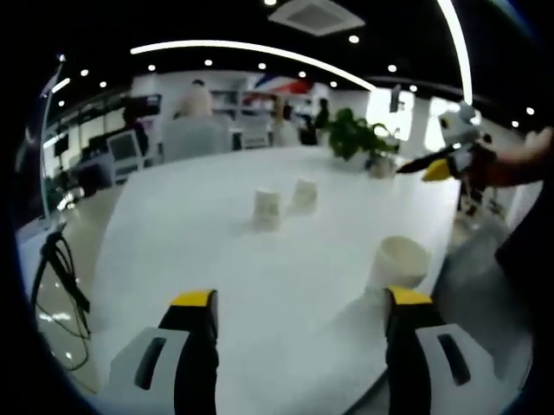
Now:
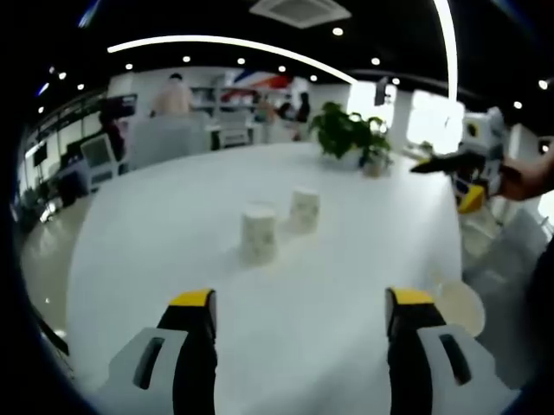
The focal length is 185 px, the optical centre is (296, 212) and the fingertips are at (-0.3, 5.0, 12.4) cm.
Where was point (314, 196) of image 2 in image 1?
[313, 184]
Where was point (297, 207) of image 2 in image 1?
[298, 192]
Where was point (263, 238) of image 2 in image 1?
[270, 209]
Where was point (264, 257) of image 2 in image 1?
[269, 226]
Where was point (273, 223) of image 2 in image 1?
[279, 199]
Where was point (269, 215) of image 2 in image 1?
[276, 191]
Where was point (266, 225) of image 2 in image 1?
[272, 199]
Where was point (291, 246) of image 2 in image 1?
[292, 221]
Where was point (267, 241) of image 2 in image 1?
[273, 213]
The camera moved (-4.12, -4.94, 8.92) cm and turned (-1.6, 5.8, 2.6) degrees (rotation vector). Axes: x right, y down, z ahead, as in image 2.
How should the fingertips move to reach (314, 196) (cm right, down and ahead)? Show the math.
Match in image 1: (313, 184)
Lens distortion: small
Corrected for the turn = (313, 184) rotated by (1.6, -5.8, -2.6) degrees = (293, 178)
Shift in x = 293 - 314 = -21 px
Pixels from centre = 293 - 296 = -3 px
Depth = (focal length * move right - pixels from centre * move ahead) / shift = (185 * (-4.12) - (-3) * 8.92) / (-21) = (-762.2 - (-26.76)) / (-21) = -735.44 / (-21) = 35.0 cm
Right of the camera = (x - centre x) * depth / focal length = (314 - 296) * 35.0 / 185 = 3.4 cm
Down from the camera = (y - centre y) * depth / focal length = (196 - 212) * 35.0 / 185 = -3.0 cm
From the fingertips = (right, down, depth) - fingertips = (3.4, -3.0, 35.0) - (-0.3, 5.0, 12.4) = (3.7, -8.0, 22.6) cm
Between the fingers? no
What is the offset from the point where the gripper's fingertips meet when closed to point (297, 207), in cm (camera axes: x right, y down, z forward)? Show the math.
Match in image 1: (298, 192)
Lens distortion: small
Corrected for the turn = (298, 192) rotated by (1.6, -5.8, -2.6) degrees = (278, 187)
Shift in y = 187 - 207 = -20 px
Pixels from centre = 187 - 212 = -25 px
Depth = (focal length * move down - pixels from centre * move ahead) / shift = (185 * (-4.94) - (-25) * 8.92) / (-20) = (-913.9 - (-223)) / (-20) = -690.9 / (-20) = 34.5 cm
Right of the camera = (x - centre x) * depth / focal length = (297 - 296) * 34.5 / 185 = 0.2 cm
Down from the camera = (y - centre y) * depth / focal length = (207 - 212) * 34.5 / 185 = -0.9 cm
From the fingertips = (right, down, depth) - fingertips = (0.2, -0.9, 34.5) - (-0.3, 5.0, 12.4) = (0.5, -5.9, 22.1) cm
Between the fingers? no
